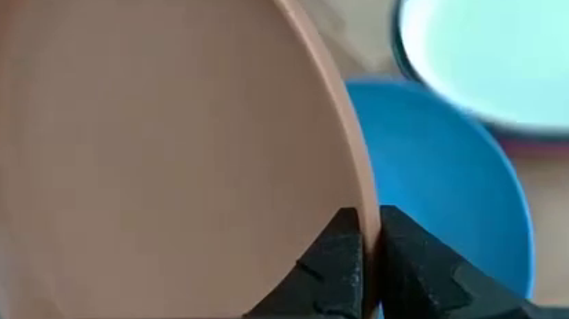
Input: The point at (207, 194) or the point at (17, 36), farther from camera?
Output: The point at (17, 36)
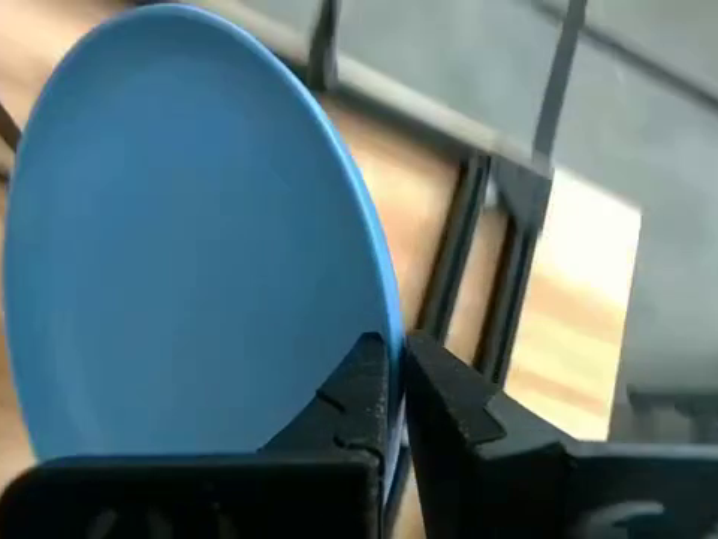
Input: The point at (193, 421) or the point at (471, 237), farther from camera?
Output: The point at (471, 237)
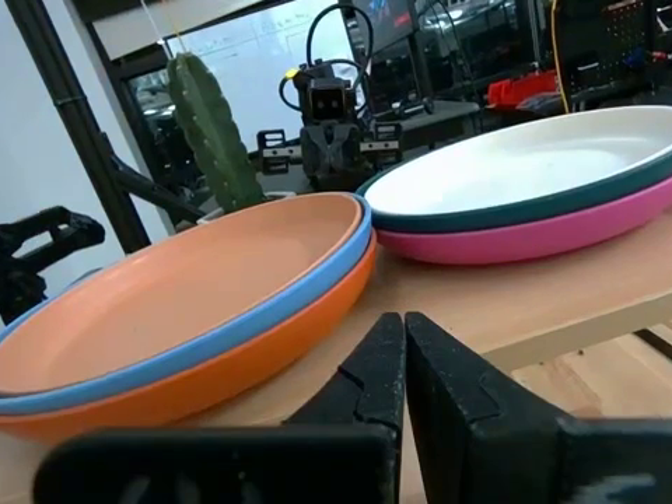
Input: The point at (368, 287) or the point at (279, 44), farther from camera?
Output: The point at (279, 44)
